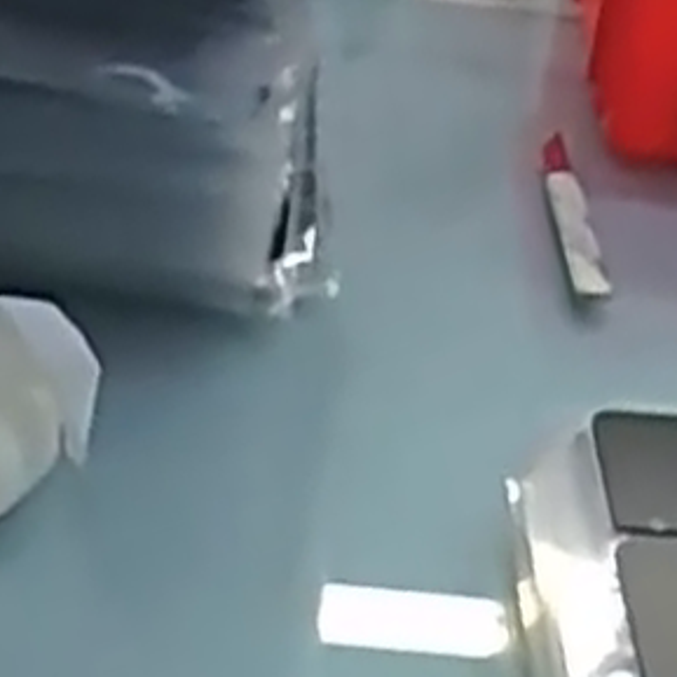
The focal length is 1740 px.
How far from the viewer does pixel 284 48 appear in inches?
17.92

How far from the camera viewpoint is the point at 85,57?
0.453m

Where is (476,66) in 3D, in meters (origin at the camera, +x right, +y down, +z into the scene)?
(0.058, -0.115, 0.735)

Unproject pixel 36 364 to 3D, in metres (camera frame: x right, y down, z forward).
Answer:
(-0.074, 0.006, 0.432)

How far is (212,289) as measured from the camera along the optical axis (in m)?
0.503

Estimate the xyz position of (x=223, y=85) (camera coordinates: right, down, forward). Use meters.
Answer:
(-0.030, -0.066, 0.458)

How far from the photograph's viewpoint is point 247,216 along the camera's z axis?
1.594 ft

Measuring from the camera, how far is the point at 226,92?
1.505 feet

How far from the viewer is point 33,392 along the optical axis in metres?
0.435

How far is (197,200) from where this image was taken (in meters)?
0.480

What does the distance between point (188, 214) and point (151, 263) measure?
0.070 ft

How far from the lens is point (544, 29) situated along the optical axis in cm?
74.5

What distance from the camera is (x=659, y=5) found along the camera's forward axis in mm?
589
